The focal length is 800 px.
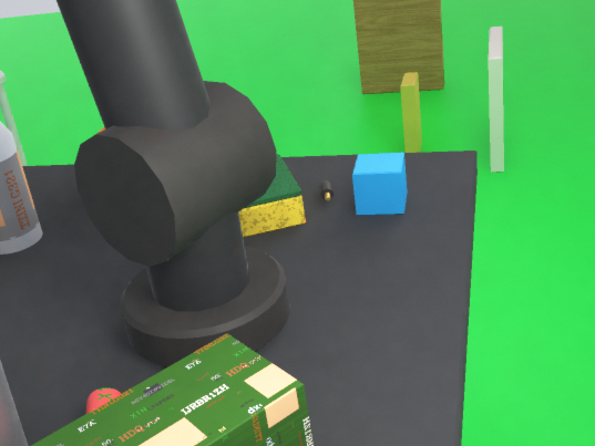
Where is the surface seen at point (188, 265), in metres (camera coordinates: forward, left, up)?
(0.575, 0.078, -0.030)

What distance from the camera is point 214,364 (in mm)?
488

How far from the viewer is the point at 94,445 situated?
0.44 m

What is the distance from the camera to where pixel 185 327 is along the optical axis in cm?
57.8

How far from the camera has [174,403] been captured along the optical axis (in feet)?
1.51

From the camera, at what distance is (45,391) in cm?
58.8

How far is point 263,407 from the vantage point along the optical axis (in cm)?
44.9

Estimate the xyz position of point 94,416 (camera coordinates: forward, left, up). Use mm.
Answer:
(458, 117, -112)

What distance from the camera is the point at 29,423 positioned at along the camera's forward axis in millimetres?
557

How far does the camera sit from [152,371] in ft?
1.95

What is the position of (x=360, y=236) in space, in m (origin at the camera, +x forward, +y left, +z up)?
(0.735, -0.057, -0.012)

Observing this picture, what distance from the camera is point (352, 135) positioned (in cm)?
280.1
